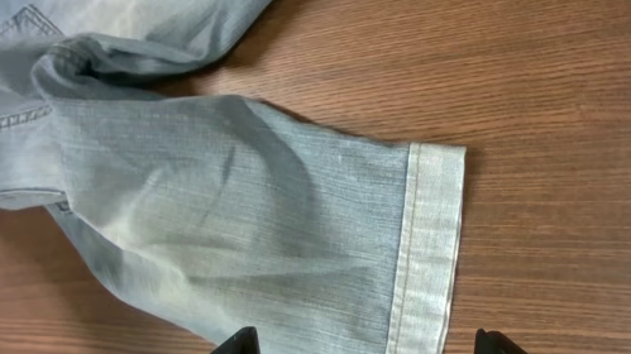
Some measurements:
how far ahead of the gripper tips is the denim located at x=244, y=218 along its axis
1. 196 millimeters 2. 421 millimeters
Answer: 1
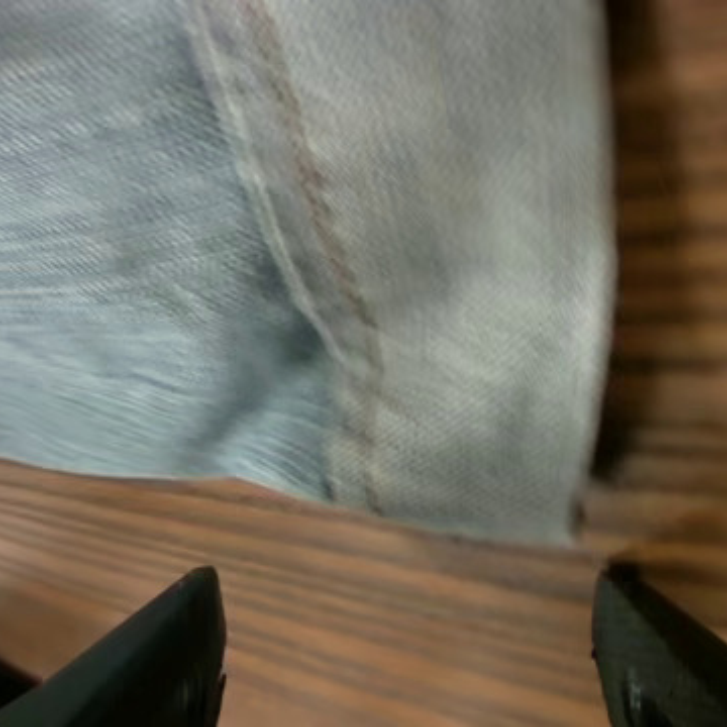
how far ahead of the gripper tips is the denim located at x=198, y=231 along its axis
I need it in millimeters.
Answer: 16 millimeters
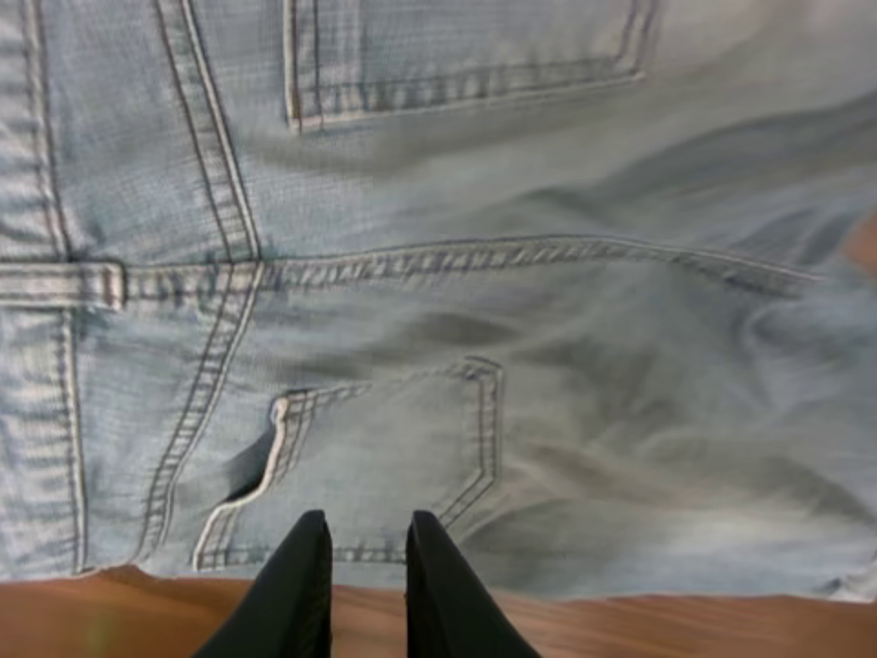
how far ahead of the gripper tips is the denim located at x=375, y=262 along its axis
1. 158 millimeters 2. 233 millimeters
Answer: 1
